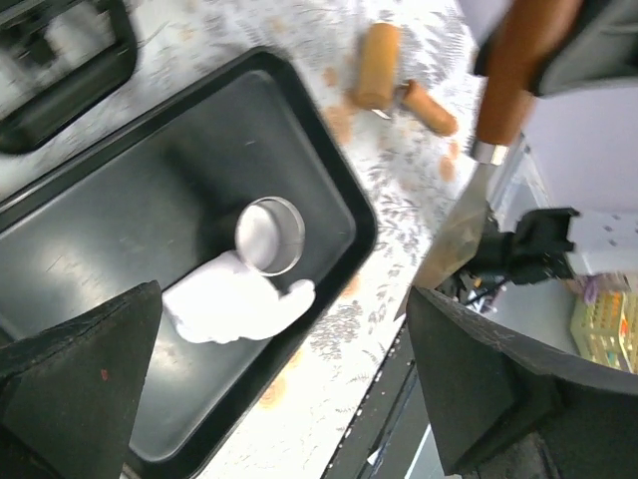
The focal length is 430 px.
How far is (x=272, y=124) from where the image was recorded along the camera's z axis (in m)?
0.42

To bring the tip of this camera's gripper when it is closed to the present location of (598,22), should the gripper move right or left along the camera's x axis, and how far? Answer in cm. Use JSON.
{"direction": "right", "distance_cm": 12.2}

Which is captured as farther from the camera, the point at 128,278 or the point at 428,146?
the point at 428,146

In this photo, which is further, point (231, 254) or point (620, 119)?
point (620, 119)

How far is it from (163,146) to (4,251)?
0.463ft

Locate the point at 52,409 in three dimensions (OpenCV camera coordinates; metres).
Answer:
(-0.052, 0.033, 0.078)

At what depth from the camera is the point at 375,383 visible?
1.641ft

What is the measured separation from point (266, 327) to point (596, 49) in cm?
29.5

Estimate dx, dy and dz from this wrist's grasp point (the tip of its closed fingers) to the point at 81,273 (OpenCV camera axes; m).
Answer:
(-0.161, 0.005, 0.150)

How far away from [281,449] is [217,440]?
0.09 m

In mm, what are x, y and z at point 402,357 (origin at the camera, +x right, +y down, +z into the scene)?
(102, 146, 535)

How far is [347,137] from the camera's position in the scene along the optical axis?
0.50 m

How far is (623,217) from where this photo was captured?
0.50m

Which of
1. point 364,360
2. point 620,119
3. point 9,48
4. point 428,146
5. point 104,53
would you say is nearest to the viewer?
point 9,48

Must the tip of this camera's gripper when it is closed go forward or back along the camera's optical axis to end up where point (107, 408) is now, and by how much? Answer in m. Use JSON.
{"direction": "back", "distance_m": 0.046}

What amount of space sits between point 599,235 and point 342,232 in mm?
293

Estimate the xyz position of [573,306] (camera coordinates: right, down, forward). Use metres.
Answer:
(0.528, 0.140, 0.920)

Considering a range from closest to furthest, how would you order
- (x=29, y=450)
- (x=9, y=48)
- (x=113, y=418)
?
(x=29, y=450), (x=113, y=418), (x=9, y=48)

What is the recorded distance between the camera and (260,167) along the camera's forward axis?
1.353 feet

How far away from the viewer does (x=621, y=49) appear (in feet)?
0.64

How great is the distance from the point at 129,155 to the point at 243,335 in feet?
0.58

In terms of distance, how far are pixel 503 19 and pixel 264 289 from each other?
0.26 metres

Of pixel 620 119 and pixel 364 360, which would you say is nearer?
pixel 364 360

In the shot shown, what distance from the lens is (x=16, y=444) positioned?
0.223 ft

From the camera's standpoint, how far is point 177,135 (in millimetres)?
356

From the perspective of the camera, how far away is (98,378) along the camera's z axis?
98 millimetres

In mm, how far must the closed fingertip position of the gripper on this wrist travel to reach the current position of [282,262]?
246
